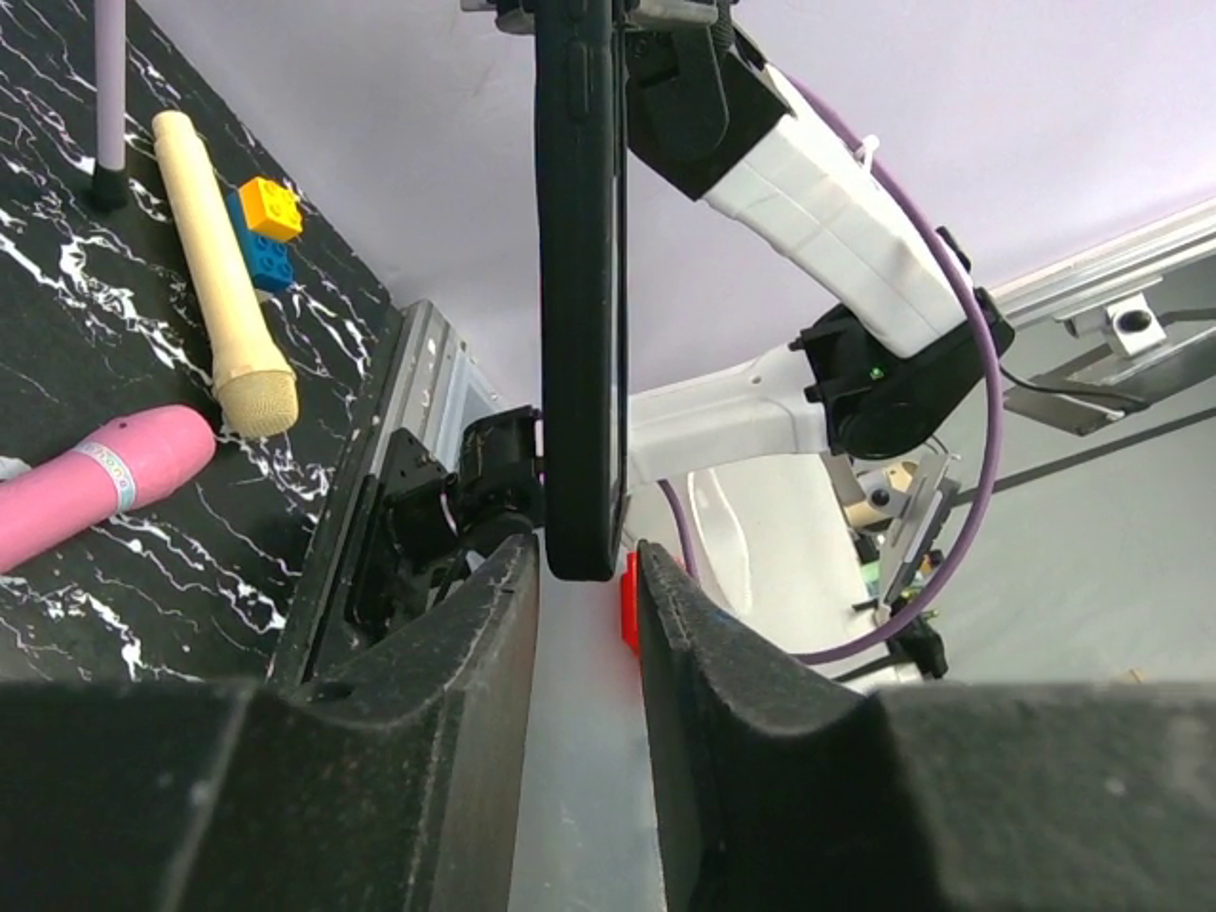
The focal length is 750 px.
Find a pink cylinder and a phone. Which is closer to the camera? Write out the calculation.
Pink cylinder: pixel (141, 456), depth ≈ 36.1 cm
Phone: pixel (580, 46), depth ≈ 11.5 cm
Depths: 11.5 < 36.1
Answer: phone
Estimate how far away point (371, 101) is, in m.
0.630
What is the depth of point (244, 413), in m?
0.457
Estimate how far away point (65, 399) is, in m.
0.380
